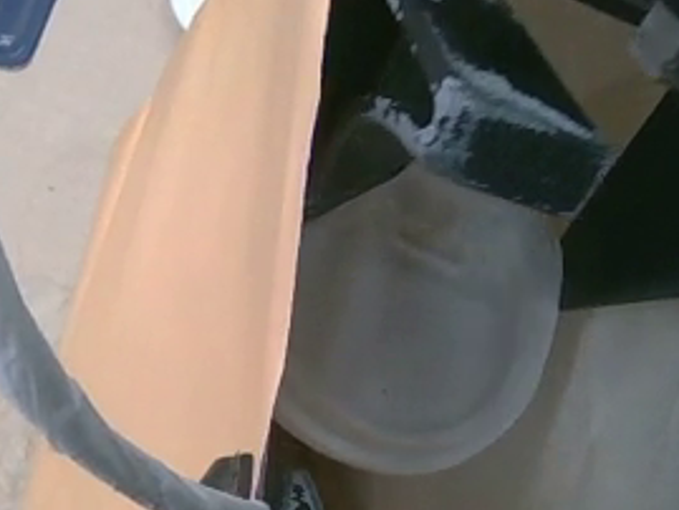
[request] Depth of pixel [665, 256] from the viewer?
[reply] Around 211 millimetres
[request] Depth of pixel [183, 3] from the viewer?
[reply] Around 491 millimetres
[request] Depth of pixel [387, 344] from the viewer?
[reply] Around 231 millimetres
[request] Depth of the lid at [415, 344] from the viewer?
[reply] Around 233 millimetres
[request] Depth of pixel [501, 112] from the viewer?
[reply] Around 111 millimetres
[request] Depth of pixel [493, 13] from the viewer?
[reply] Around 137 millimetres
